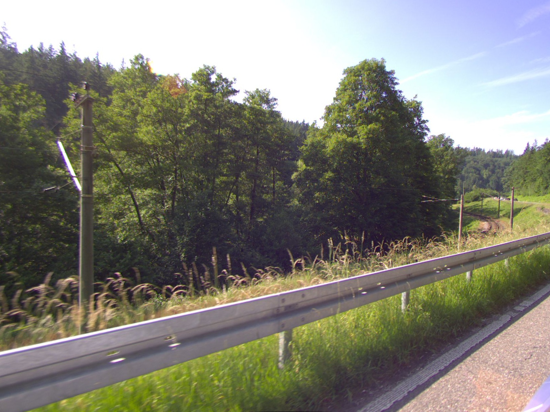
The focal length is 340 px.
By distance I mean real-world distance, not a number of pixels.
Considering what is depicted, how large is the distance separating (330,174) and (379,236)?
12.9m

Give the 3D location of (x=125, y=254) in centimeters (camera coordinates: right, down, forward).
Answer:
(-1017, 318, 2398)

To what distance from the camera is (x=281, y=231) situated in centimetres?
3375

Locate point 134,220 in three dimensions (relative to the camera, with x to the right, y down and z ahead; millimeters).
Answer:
(-14585, 1475, 36370)

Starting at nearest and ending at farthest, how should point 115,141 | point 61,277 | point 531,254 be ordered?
point 531,254 → point 61,277 → point 115,141

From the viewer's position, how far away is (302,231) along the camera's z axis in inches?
1525

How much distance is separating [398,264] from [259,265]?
12.7m

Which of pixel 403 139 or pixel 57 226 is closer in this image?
pixel 57 226

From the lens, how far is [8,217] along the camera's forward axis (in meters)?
22.3

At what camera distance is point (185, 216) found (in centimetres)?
2923

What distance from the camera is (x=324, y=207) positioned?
1777 inches

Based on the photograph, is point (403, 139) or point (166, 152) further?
point (403, 139)

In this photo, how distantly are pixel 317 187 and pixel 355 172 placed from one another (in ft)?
28.9

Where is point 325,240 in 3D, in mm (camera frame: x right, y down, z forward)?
(5820, 3804, 38970)

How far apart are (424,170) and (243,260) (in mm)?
39509

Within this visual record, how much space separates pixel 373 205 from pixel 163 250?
2526 cm

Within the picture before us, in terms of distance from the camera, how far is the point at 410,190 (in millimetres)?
47555

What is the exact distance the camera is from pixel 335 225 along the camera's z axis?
40.9 meters

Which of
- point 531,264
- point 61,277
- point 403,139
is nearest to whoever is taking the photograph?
point 531,264

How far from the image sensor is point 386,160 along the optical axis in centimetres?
4507

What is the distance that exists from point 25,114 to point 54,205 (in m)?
13.2

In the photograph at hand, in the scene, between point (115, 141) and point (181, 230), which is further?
point (115, 141)

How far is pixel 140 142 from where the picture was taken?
30298mm
